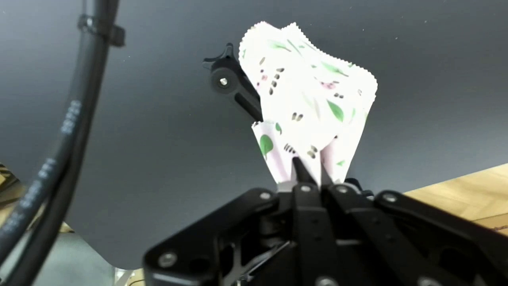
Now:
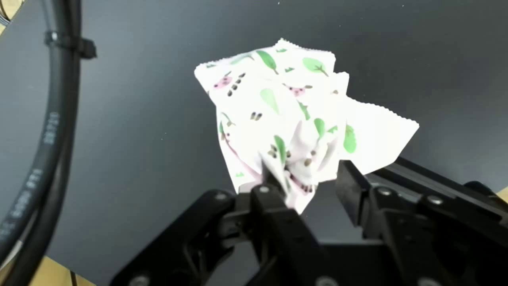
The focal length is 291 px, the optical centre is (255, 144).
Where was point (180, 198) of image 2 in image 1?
[123, 120]
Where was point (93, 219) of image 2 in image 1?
[29, 110]
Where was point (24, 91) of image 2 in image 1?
out of view
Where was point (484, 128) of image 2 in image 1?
[386, 148]
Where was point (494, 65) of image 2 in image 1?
[409, 104]
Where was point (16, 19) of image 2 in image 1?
out of view
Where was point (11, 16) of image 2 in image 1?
out of view
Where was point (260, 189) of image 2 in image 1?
on the gripper
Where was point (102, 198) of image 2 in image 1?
[46, 94]
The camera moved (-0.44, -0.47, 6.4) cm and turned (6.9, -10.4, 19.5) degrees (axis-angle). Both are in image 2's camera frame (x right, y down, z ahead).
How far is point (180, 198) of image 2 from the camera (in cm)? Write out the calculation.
Same point in image 1: (123, 120)
Lens distortion: small
With the camera's turn undone = (123, 120) rotated by (-6.9, 10.4, -19.5) degrees = (186, 189)
Disparity in y = 189 - 198 = -9 px, too small to triangulate
Depth ≈ 48.4 cm
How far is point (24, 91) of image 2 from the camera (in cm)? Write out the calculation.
Same point in image 1: out of view, so can't triangulate
Depth ≈ 39.8 cm
